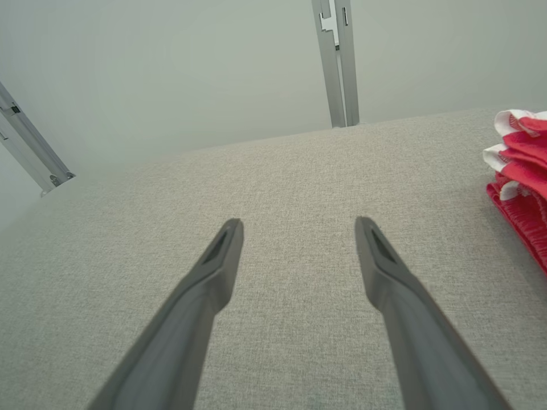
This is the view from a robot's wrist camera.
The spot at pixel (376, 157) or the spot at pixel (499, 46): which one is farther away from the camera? the spot at pixel (499, 46)
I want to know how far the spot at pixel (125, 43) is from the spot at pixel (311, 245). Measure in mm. 769 millimetres
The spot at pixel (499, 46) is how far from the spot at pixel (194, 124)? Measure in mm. 771 millimetres
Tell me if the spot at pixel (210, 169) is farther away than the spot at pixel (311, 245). yes
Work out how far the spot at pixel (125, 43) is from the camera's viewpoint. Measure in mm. 719 millimetres
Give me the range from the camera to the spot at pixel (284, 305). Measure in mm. 218 millimetres
